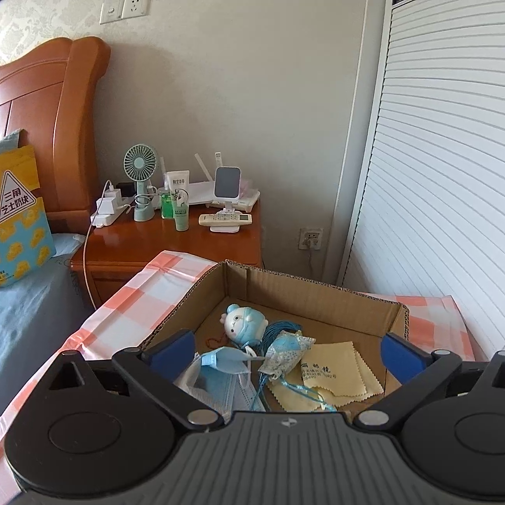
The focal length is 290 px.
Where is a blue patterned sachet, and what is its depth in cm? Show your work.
Pixel: (287, 350)
Endpoints: (271, 343), (297, 364)
Apparent size = sqrt((297 - 271)^2 + (364 - 343)^2) = 33 px
Actual size: about 3.8 cm
Depth = focal length * actual size / apparent size = 290 * 3.8 / 33 = 33.4 cm
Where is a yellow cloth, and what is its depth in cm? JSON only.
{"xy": [338, 373], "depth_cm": 31.6}
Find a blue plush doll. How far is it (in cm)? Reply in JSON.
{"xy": [242, 324], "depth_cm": 31.7}
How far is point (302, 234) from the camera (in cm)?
107.5
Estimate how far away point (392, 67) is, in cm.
64.3
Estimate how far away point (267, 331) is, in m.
0.362
